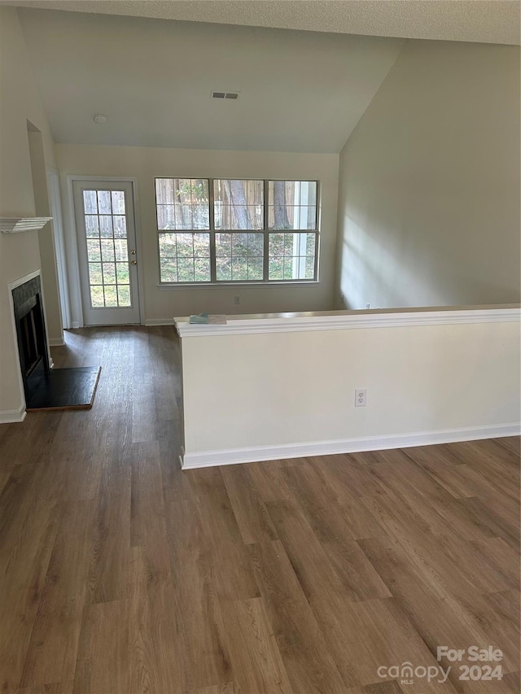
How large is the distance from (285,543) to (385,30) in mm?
2842

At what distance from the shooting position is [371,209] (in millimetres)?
5703

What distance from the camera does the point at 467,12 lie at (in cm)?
251

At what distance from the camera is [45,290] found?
17.5 feet

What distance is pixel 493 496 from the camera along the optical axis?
2.53 m

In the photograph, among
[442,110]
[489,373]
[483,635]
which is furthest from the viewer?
[442,110]

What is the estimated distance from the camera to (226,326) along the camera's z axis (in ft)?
8.52

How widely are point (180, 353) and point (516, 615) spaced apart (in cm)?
191

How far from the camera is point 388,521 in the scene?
2.31 m

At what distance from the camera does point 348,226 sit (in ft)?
21.2

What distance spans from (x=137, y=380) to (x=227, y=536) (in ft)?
7.81

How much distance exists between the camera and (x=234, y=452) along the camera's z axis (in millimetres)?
2830

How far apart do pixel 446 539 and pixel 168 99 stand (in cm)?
508

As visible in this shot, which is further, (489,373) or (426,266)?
(426,266)

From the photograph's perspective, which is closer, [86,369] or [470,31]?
[470,31]

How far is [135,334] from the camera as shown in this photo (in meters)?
6.03

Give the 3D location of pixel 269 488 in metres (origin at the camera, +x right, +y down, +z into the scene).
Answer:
(0.05, 0.77, 2.58)

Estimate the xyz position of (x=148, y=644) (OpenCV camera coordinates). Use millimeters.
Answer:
(-386, 1027, 1643)

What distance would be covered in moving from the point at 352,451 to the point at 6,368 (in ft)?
8.20

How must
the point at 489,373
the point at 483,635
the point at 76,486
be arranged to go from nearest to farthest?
1. the point at 483,635
2. the point at 76,486
3. the point at 489,373

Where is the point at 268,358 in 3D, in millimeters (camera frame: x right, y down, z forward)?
(44, 65, 2725)

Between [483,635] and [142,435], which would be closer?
[483,635]

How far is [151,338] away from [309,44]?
358 cm
